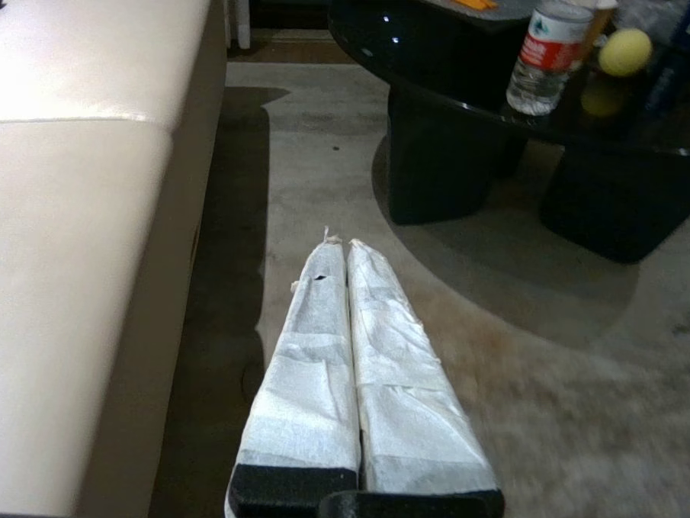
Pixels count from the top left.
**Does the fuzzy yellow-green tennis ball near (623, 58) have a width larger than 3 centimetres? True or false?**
True

